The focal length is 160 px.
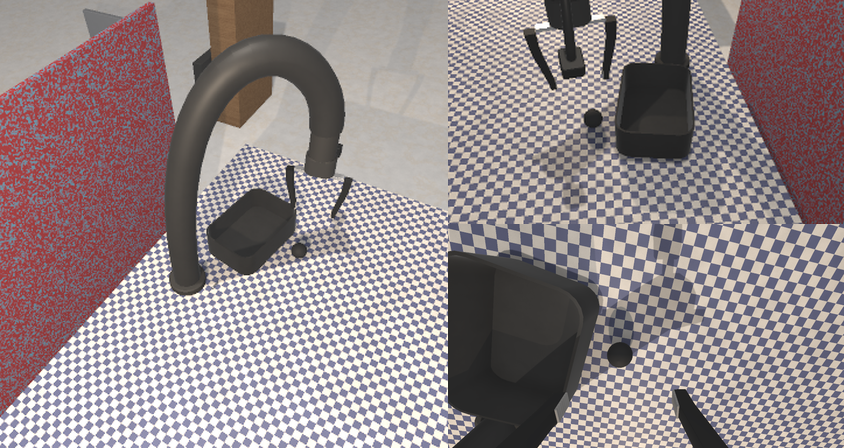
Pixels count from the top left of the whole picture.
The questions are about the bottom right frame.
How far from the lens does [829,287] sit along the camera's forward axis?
0.768 feet

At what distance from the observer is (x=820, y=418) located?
330 mm

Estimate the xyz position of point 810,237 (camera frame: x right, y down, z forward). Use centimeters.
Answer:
(22.1, -13.3, 21.0)

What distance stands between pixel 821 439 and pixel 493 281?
0.696m

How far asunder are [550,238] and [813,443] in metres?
0.647

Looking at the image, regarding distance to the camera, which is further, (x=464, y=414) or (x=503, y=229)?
(x=464, y=414)

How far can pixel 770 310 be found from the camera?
0.805ft

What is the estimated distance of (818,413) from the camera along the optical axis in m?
0.325

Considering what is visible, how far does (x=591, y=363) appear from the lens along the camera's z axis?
0.273 metres

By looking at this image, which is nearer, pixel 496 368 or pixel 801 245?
pixel 801 245

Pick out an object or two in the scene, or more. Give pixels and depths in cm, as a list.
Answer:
- ball (619, 355): 22.7 cm
- bin (513, 335): 25.0 cm

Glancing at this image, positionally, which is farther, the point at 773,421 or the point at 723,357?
the point at 773,421

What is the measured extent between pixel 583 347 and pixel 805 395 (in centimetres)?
42.3

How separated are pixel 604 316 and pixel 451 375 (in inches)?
8.34

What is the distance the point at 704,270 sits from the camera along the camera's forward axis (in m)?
0.223

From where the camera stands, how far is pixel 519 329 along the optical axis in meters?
0.246

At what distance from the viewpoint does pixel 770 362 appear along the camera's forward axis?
279mm

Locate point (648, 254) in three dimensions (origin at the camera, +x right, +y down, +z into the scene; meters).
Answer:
(0.004, -0.111, 0.215)
